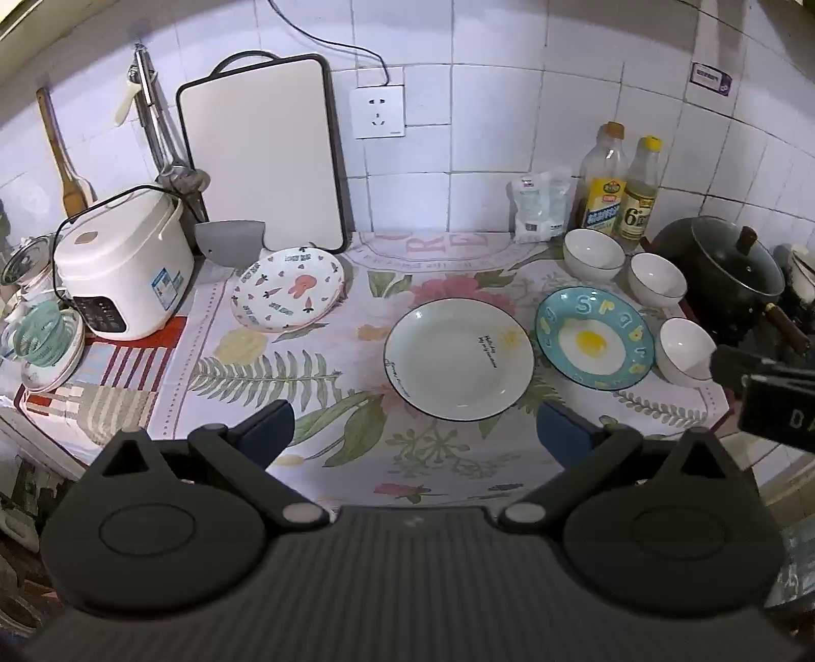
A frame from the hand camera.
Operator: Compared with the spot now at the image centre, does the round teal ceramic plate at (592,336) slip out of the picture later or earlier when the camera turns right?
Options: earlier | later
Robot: later
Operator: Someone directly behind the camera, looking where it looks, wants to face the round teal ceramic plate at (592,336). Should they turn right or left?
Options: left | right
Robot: right
